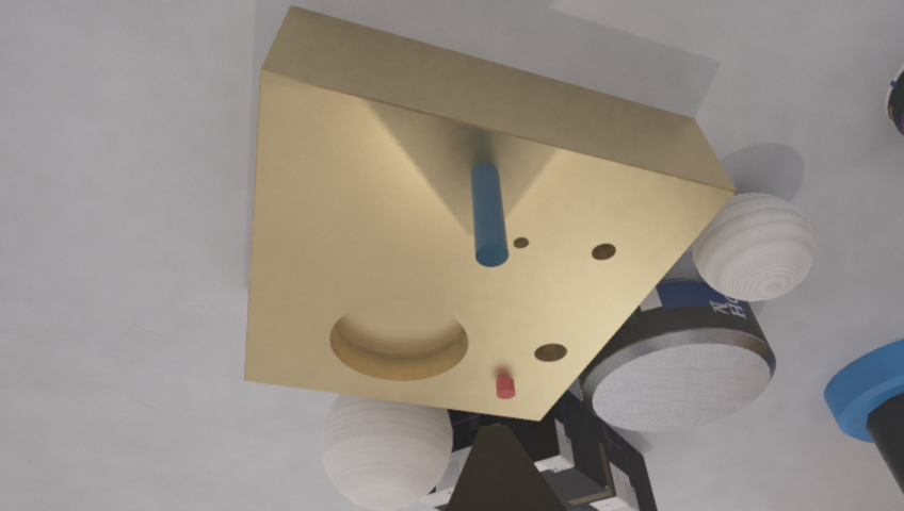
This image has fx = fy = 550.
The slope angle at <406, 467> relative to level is 46°.
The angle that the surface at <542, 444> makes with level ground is 90°.
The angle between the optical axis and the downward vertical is 46°.
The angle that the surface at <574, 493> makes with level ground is 0°.
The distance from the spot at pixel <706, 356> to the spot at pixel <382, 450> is 15 centimetres.
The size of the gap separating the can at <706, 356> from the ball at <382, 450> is 7 centimetres.
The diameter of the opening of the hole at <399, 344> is 5 centimetres.
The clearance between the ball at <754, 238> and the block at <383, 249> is 2 centimetres.
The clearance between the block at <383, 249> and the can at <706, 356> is 1 centimetre.
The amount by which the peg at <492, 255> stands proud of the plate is 3 centimetres.
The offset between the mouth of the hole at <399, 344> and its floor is 1 centimetre.
